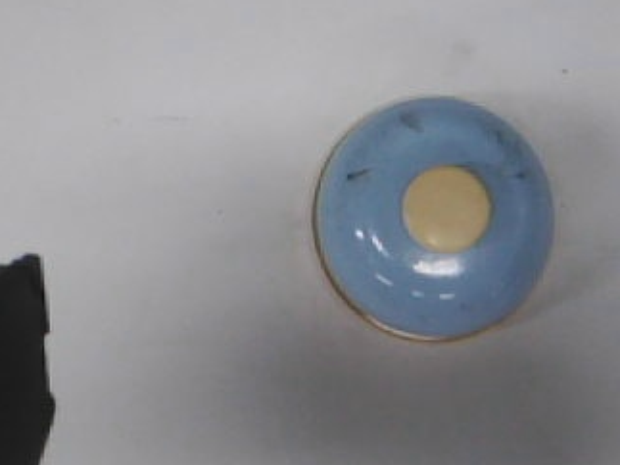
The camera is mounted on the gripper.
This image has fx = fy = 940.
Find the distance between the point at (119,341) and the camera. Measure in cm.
Its depth is about 25.6 centimetres.
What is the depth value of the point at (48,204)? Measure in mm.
Maybe 259 millimetres.
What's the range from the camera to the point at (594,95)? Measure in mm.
I'd say 256 millimetres.
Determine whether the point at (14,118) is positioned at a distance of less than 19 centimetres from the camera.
No
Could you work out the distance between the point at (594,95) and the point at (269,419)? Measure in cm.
Best guess: 12.4 centimetres.
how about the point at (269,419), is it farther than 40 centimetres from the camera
No
